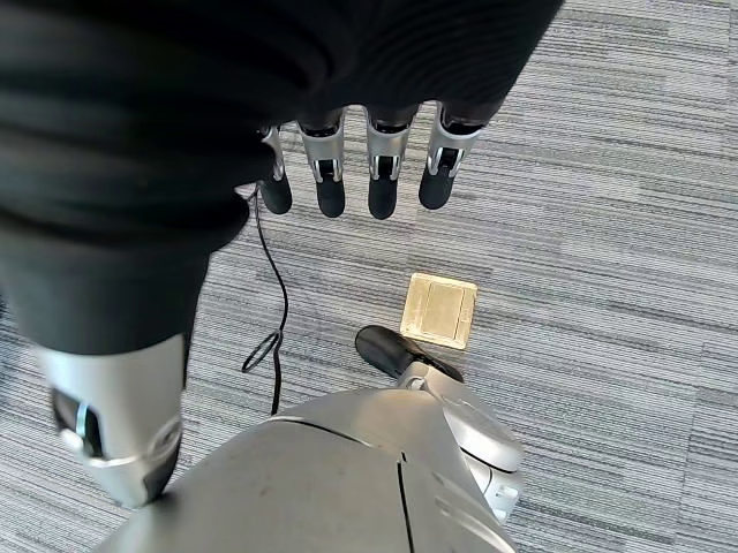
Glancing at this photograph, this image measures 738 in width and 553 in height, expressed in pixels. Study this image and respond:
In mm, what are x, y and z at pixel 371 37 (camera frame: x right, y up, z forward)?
(3, 43, 61)

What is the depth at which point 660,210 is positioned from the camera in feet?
1.882

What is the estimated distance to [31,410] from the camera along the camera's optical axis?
664mm

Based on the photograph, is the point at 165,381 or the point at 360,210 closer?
the point at 165,381

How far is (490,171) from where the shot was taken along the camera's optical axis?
606 mm

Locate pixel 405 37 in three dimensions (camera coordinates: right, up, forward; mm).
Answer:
(9, 45, 64)

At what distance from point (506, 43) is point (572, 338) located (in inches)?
23.65

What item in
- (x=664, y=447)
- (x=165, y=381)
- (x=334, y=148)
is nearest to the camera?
(x=165, y=381)

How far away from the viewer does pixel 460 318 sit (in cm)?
58.6

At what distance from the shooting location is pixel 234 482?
0.094 metres

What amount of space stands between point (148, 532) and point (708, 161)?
82.8cm

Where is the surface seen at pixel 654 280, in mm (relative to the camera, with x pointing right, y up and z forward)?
(469, 21, 566)

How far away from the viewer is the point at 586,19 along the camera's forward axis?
608 millimetres

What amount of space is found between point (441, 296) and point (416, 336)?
77 millimetres

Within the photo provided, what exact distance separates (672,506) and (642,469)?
0.222 feet

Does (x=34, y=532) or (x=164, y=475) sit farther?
(x=34, y=532)

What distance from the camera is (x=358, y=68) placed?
0.068 meters

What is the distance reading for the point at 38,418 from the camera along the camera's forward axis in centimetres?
66.0

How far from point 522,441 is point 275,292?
0.461 m

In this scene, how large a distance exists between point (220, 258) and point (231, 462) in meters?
0.577

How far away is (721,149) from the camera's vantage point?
571mm

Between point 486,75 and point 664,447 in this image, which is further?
point 664,447

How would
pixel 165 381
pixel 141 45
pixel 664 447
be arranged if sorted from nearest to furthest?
pixel 141 45, pixel 165 381, pixel 664 447
